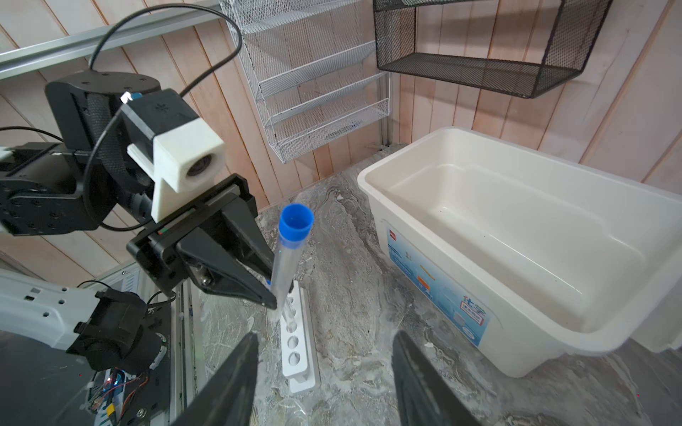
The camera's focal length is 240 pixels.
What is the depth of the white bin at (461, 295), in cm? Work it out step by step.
True size: about 27.6 cm
Edges: (489, 359), (551, 156)
Size in the image = sqrt((551 - 489)^2 + (359 - 156)^2) = 212 px
Distance from the camera = focal length * true size / size in the image = 240 * 27.6 / 212 = 31.2 cm
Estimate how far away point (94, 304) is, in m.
0.341
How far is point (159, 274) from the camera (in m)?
0.179
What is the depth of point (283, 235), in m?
0.114
